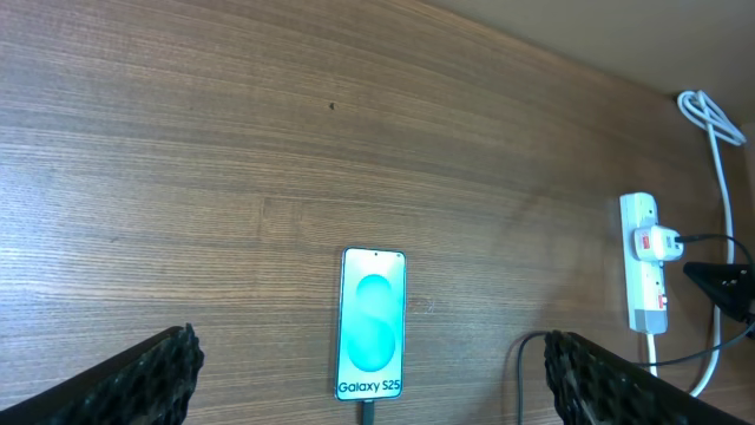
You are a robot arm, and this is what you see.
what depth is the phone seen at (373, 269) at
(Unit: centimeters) 38.9 centimeters
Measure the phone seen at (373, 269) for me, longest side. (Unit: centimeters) 14.3 centimeters
